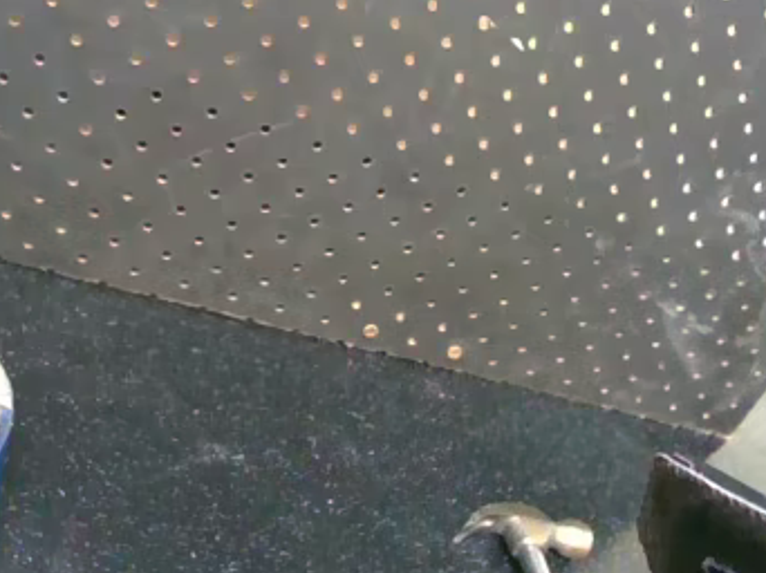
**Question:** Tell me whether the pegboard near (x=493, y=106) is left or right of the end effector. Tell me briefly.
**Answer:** The pegboard near (x=493, y=106) lies to the gripper's right.

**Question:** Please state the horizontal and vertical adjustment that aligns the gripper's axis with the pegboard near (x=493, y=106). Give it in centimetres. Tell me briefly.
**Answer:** Move 8.2 centimetres to the right and 3.1 centimetres down.

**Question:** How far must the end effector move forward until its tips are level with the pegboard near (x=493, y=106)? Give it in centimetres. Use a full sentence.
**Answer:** The axial distance from the jaws to the pegboard near (x=493, y=106) is 26.0 centimetres.

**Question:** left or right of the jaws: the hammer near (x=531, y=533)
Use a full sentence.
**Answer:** For alignment with the hammer near (x=531, y=533), the direction of travel is right.

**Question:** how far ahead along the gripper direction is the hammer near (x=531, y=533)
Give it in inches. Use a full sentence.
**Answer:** Along where the gripper points, the separation between its tips and the hammer near (x=531, y=533) is 5.6 inches.

